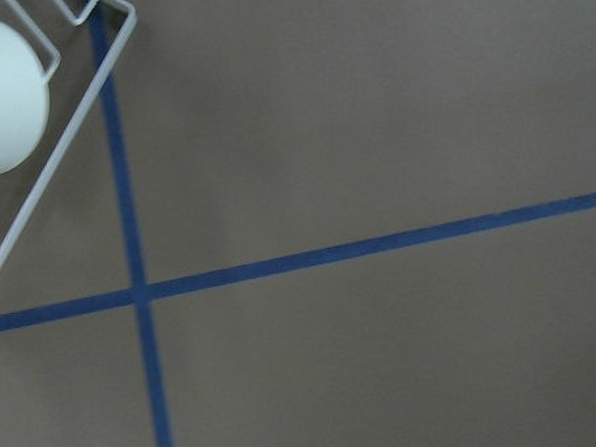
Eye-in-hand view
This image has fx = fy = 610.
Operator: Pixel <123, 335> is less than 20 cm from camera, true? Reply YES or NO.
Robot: NO.
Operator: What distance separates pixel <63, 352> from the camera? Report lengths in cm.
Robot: 36.2 cm.
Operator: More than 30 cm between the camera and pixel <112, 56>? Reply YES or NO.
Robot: YES.
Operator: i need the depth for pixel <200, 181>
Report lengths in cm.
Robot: 38.4 cm.
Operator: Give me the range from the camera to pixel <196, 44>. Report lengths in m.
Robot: 0.392 m.
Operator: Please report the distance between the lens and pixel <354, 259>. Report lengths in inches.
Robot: 15.5 in.
